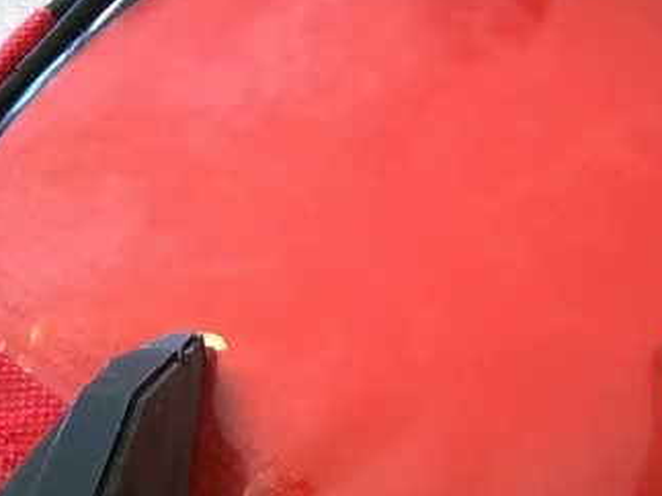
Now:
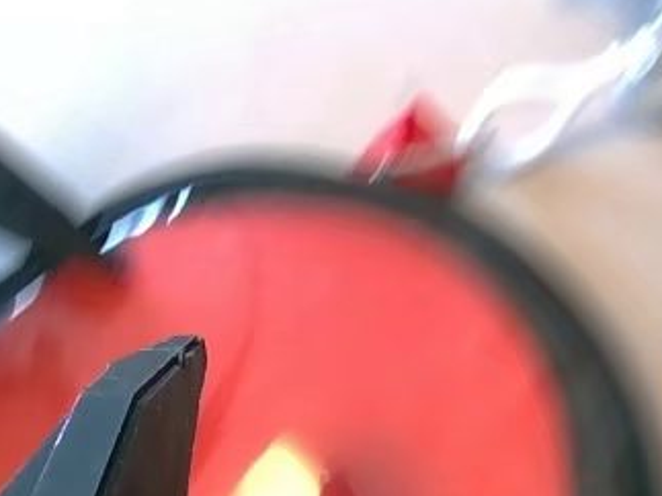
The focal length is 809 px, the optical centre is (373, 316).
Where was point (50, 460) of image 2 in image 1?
on the gripper
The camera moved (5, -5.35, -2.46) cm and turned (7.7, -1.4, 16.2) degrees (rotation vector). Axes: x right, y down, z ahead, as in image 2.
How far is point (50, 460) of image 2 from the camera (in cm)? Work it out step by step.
Same point in image 1: it moves with the camera, so can't triangulate
Estimated depth ≈ 8.6 cm
